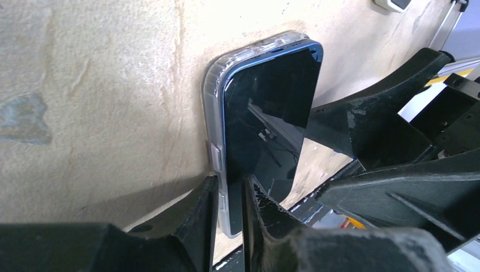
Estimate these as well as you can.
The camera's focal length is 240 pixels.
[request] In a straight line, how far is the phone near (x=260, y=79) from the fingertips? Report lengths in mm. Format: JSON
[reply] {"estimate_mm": 63}
